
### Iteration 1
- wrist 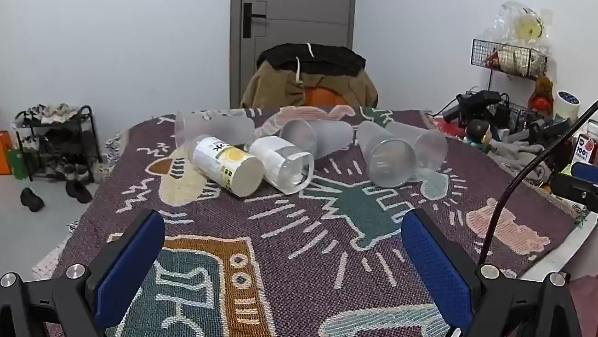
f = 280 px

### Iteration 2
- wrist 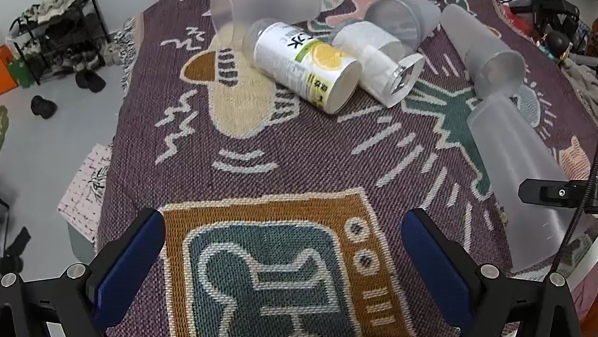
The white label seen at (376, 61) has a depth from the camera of 28.0 cm.
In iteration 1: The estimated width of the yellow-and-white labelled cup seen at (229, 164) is 6.0 cm.
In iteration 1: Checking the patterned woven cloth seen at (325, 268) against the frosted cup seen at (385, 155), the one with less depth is the patterned woven cloth.
